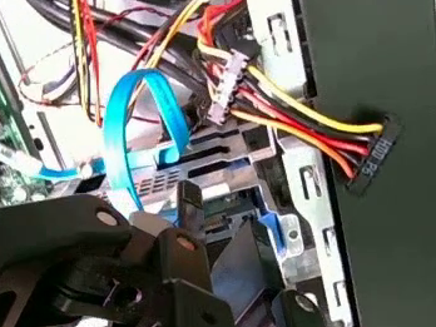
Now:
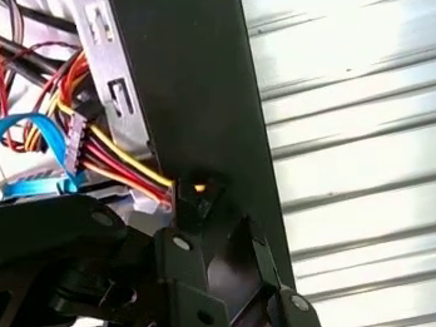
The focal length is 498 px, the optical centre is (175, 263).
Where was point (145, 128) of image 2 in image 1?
[305, 68]
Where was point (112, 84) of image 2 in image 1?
[270, 19]
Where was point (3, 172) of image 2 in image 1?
[73, 154]
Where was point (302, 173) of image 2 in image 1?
hidden
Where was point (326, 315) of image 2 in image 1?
hidden
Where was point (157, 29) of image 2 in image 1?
out of view
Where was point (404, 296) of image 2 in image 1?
out of view
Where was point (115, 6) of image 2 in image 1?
out of view
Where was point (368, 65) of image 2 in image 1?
out of view
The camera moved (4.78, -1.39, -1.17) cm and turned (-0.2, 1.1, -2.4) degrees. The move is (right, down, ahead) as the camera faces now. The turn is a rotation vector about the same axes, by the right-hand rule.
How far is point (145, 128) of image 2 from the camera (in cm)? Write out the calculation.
Match in image 1: (305, 68)
Lens distortion: small
Without the rotation = (305, 68) rotated by (0.2, -1.1, 2.4) degrees = (303, 72)
Disparity in x = 303 - 145 = 158 px
Pixels from centre = 303 - 175 = 128 px
Depth = (focal length × move right - pixels from centre × move ahead) / disparity = (498 × 4.78 - 128 × (-1.17)) / 158 = (2380.44 - (-149.76)) / 158 = 2530.2 / 158 = 16.0 cm
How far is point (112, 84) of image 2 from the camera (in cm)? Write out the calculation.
Match in image 1: (270, 19)
Lens distortion: small
Without the rotation = (270, 19) rotated by (0.2, -1.1, 2.4) degrees = (270, 22)
Disparity in x = 270 - 112 = 158 px
Pixels from centre = 270 - 175 = 95 px
Depth = (focal length × move right - pixels from centre × move ahead) / disparity = (498 × 4.78 - 95 × (-1.17)) / 158 = (2380.44 - (-111.15)) / 158 = 2491.59 / 158 = 15.8 cm
